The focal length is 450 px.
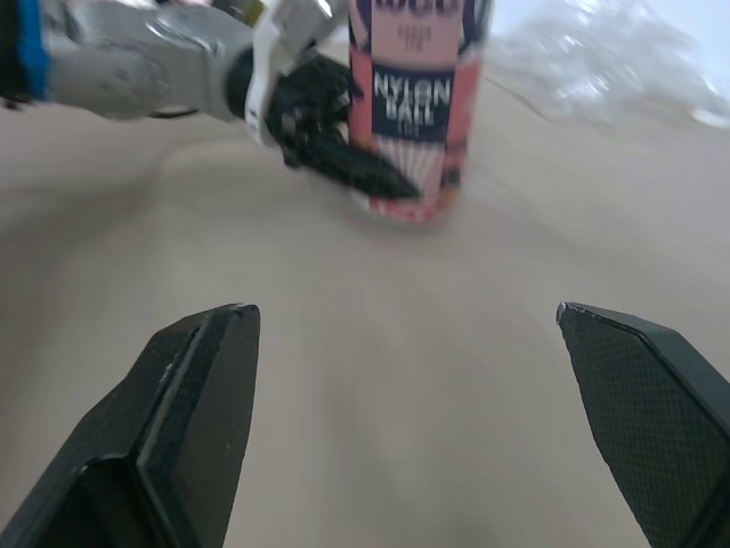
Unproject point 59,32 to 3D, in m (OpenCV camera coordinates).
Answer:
(-0.166, -0.131, 0.242)

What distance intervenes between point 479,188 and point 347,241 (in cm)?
11.4

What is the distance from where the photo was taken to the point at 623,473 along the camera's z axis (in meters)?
0.077

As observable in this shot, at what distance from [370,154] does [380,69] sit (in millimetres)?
45

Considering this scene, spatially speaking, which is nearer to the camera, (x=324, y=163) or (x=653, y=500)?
(x=653, y=500)

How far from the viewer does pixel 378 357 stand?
0.191 meters

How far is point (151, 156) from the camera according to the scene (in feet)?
1.073

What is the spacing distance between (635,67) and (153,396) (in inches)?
19.88

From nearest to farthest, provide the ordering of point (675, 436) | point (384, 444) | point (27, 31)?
point (675, 436), point (384, 444), point (27, 31)

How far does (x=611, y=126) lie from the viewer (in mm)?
439

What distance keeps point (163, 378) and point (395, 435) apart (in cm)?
11.5

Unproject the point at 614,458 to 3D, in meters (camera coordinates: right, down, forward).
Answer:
(0.044, 0.033, 0.080)

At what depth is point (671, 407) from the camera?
0.213ft

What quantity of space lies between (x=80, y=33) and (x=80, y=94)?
1.24 inches

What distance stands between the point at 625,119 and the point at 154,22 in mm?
435

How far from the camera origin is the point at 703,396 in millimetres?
61

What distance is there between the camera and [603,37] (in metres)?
0.446

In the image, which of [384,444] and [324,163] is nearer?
[384,444]

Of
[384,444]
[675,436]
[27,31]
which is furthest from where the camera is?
[27,31]

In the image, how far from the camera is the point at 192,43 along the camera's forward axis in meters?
0.264

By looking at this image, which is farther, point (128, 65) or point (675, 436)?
point (128, 65)

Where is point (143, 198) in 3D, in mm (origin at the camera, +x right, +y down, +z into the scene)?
(-142, -49, 284)

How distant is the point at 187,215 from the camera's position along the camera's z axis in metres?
0.271
